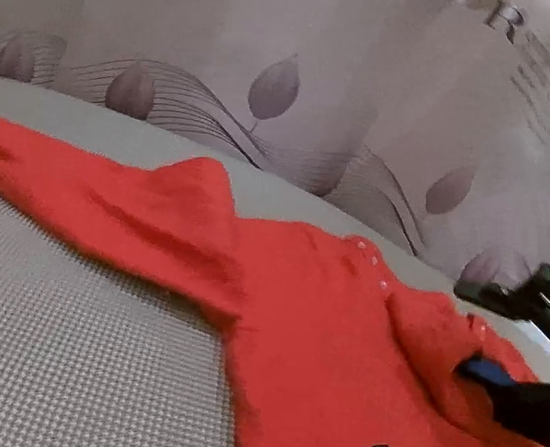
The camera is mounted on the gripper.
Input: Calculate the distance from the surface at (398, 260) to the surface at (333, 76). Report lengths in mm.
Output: 219mm.
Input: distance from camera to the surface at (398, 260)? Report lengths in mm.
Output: 464mm.
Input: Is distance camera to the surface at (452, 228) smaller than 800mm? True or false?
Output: True.
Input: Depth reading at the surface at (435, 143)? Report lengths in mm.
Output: 451mm.
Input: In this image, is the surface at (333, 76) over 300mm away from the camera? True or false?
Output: True.
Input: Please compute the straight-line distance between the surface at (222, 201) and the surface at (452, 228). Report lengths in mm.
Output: 367mm.
